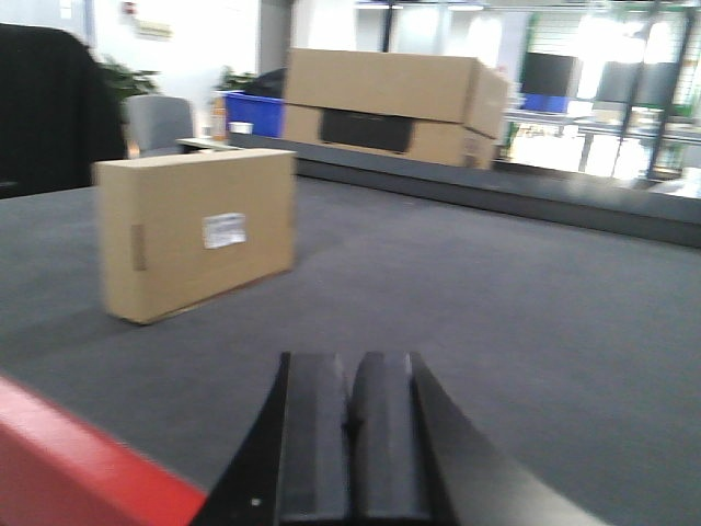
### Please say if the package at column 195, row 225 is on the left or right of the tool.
left

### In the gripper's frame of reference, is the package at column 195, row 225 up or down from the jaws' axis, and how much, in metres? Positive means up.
-0.101

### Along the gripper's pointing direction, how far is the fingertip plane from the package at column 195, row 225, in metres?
0.406

